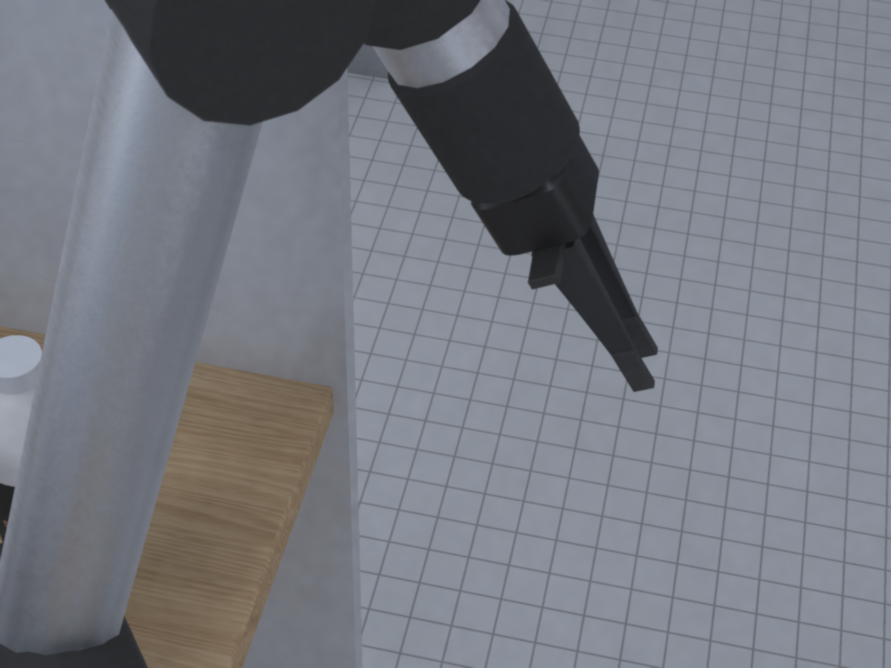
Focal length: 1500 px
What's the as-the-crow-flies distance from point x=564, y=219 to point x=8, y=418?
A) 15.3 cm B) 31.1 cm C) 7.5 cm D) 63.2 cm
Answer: B
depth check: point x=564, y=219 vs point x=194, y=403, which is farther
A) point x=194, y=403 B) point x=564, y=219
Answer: A
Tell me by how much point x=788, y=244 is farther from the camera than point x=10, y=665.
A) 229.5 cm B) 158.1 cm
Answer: B
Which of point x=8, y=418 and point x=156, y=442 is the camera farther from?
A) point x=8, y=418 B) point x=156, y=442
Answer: A
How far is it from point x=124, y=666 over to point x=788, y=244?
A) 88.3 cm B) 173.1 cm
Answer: B
